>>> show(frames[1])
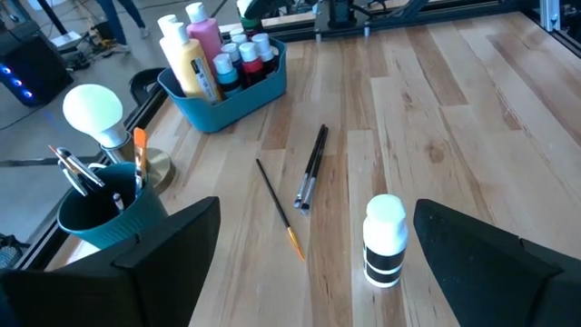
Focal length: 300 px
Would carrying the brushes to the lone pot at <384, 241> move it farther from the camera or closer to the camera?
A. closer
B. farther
A. closer
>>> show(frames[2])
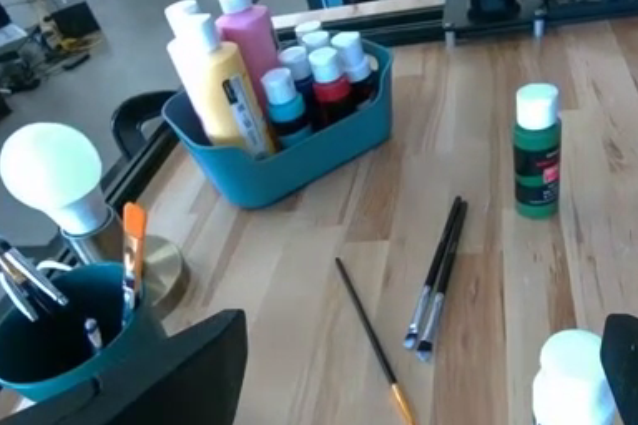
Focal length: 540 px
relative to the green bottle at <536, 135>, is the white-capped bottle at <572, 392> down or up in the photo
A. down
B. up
A. down
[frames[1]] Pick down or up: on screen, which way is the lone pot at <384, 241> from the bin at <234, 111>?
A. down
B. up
A. down
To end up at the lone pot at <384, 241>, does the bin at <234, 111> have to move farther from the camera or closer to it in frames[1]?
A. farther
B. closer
B. closer
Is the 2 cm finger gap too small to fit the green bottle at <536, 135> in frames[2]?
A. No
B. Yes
B. Yes
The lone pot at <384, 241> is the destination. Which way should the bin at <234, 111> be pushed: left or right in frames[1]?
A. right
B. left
A. right
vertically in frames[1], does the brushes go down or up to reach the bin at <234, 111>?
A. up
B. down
A. up
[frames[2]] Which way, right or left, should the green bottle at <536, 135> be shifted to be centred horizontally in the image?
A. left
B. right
A. left
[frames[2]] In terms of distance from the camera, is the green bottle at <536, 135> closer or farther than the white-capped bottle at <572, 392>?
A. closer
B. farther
B. farther
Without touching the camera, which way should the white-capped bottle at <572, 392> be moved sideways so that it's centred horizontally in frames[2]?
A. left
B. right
A. left
